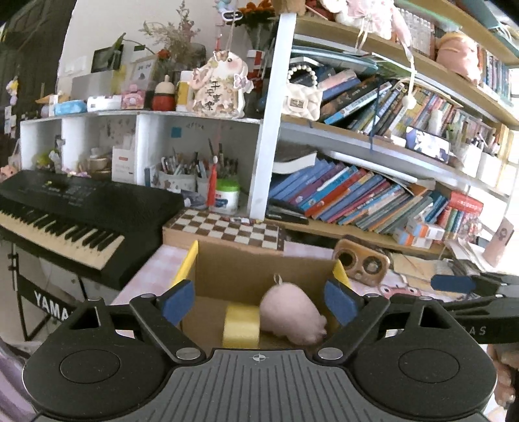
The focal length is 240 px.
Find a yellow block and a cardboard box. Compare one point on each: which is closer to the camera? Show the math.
Yellow block: pixel (242, 326), depth ~ 27.4 cm
Cardboard box: pixel (240, 272), depth ~ 39.2 cm
Compare the depths: 27.4 < 39.2
Closer: yellow block
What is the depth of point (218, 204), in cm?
71.9
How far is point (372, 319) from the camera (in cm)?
7.5
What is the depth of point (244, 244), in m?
0.526
